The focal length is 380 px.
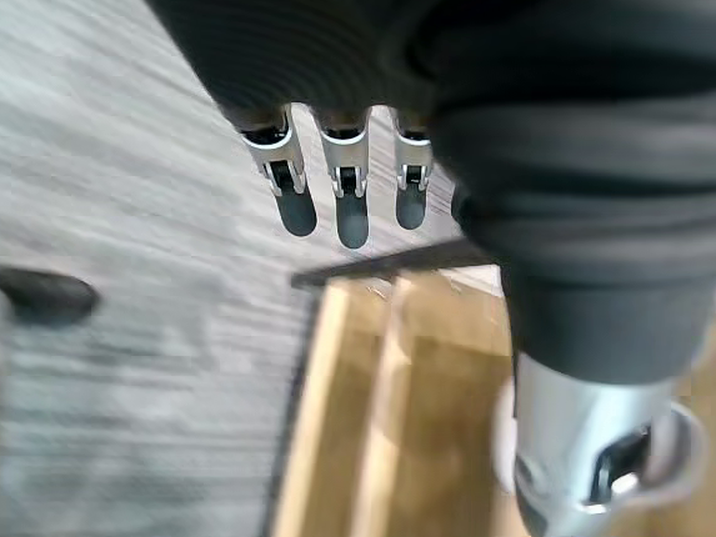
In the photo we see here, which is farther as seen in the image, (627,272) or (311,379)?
(311,379)

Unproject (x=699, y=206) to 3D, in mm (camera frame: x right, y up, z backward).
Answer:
(63, 11, -66)

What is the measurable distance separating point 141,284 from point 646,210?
56.1 cm

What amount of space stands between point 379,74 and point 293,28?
0.016 m

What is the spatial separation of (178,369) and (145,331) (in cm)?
6.5

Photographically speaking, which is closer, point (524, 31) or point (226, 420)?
point (524, 31)

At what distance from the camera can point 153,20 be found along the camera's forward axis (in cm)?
54.7

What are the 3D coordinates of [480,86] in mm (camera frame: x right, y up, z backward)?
(21, 30, -64)

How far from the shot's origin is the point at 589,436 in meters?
0.106

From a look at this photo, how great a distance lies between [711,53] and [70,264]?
584 mm

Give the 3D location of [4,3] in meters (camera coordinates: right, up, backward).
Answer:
(-0.408, 0.306, -0.463)

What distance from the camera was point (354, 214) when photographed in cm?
17.5

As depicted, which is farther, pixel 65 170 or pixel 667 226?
pixel 65 170

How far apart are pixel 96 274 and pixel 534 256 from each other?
54.9cm

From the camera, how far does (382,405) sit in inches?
14.14

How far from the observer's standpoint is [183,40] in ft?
0.241

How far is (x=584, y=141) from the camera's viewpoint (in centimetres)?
6.0

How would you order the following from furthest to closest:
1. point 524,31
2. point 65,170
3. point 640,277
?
point 65,170 > point 640,277 > point 524,31

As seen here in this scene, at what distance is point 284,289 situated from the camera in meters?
0.607

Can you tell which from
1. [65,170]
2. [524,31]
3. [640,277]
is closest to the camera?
[524,31]

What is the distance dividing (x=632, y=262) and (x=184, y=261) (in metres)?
0.554

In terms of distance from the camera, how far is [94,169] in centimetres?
50.2

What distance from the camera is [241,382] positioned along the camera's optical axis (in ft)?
1.833
